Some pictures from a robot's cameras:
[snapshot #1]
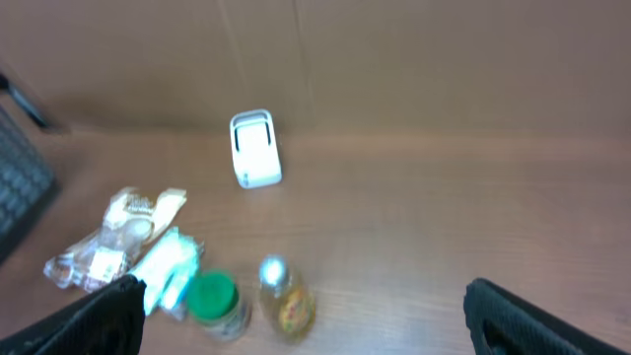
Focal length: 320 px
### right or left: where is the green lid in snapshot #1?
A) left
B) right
A

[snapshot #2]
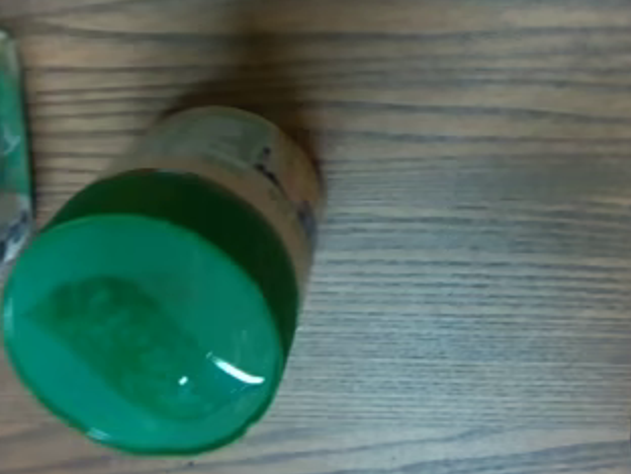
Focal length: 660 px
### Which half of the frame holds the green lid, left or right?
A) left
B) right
A

